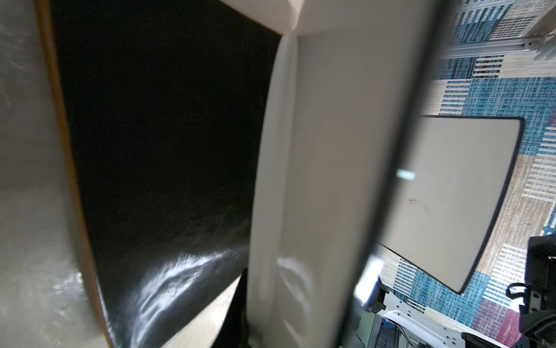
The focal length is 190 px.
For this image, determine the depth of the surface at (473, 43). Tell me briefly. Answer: The camera sees the surface at (473, 43) at a depth of 0.64 m.
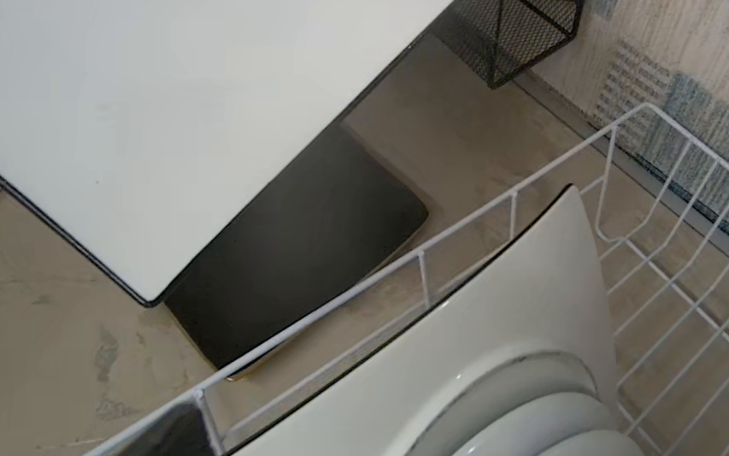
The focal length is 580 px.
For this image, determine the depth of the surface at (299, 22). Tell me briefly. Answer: The camera sees the surface at (299, 22) at a depth of 0.28 m.
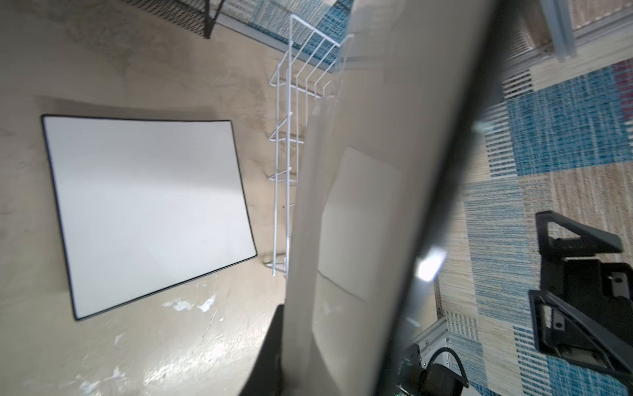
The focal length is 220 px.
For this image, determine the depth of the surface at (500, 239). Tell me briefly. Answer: The camera sees the surface at (500, 239) at a depth of 0.67 m.
